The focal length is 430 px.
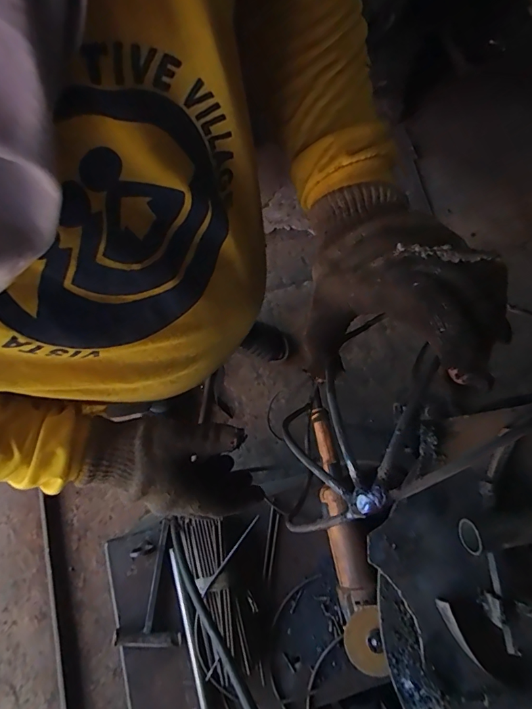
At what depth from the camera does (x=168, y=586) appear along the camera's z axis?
2.168 ft

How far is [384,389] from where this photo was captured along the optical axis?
129.7 centimetres

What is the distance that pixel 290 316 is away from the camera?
1.35m

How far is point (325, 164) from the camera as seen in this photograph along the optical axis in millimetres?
293

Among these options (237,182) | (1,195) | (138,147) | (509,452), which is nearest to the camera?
(1,195)

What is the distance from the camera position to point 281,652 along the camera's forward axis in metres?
0.67

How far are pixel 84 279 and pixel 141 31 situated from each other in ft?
0.38

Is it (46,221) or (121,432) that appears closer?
(46,221)

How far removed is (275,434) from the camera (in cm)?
125.1

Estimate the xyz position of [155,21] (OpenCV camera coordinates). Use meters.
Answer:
(-0.043, -0.129, 0.165)

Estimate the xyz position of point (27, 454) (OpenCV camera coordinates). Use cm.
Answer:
(-18.5, 7.8, 33.1)

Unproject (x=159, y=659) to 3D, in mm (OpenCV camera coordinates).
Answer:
(-162, 464, 646)

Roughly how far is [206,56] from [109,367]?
0.19 m

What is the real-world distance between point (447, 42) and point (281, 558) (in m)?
1.65

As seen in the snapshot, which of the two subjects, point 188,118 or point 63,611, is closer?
point 188,118

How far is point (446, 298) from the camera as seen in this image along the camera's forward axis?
0.24 metres

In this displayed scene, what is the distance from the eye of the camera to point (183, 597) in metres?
0.66

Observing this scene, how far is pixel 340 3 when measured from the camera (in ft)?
0.94

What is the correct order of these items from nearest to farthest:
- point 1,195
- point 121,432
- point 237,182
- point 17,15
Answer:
point 17,15
point 1,195
point 237,182
point 121,432

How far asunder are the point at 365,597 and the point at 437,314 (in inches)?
22.37

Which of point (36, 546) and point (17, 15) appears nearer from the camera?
point (17, 15)

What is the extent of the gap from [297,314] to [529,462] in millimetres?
951

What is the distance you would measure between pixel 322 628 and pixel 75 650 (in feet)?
2.49
